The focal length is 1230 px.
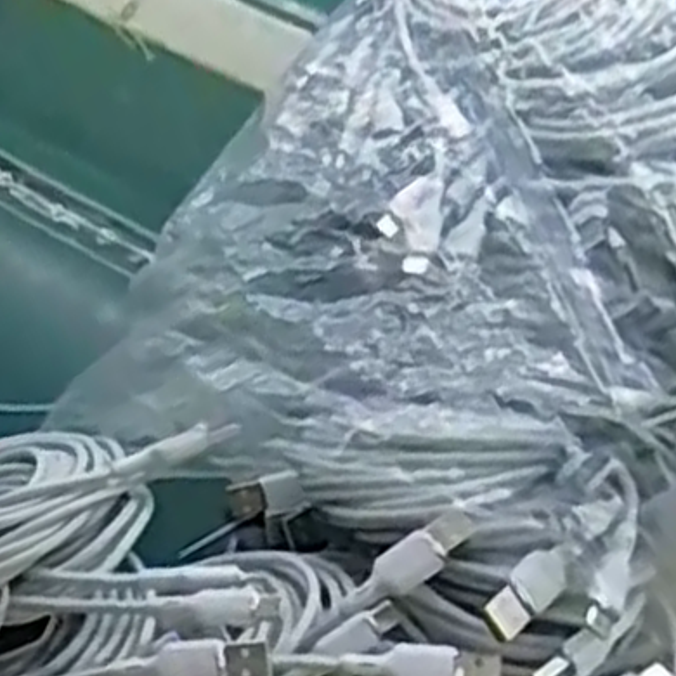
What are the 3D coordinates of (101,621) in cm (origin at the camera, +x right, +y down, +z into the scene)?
(-7.2, 8.7, 36.6)

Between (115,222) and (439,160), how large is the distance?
17.0 centimetres

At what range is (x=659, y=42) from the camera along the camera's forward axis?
0.465m

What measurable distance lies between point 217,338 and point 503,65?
15.4cm

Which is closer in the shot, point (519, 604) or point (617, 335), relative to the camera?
point (519, 604)

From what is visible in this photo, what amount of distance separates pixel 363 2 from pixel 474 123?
0.248 ft

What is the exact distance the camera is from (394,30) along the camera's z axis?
0.479 metres

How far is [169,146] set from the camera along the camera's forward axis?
0.614 meters

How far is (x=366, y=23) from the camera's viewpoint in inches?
19.32

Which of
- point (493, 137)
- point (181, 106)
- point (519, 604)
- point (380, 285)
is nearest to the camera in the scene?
point (519, 604)

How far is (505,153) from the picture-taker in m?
0.462

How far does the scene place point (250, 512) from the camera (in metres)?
0.476

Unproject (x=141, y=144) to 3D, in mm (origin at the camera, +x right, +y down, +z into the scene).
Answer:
(-98, -96, 614)

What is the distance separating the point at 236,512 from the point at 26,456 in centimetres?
9.3

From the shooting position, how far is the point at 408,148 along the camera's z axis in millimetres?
448

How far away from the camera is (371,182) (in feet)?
1.456

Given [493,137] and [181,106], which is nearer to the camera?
[493,137]

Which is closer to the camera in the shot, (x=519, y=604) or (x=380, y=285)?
(x=519, y=604)

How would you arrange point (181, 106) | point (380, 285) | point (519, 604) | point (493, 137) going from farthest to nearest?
point (181, 106), point (493, 137), point (380, 285), point (519, 604)

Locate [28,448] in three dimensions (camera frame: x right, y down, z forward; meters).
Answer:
(-0.109, 0.039, 0.424)

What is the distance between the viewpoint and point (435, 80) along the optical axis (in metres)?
0.467

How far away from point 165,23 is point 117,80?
2.23 inches
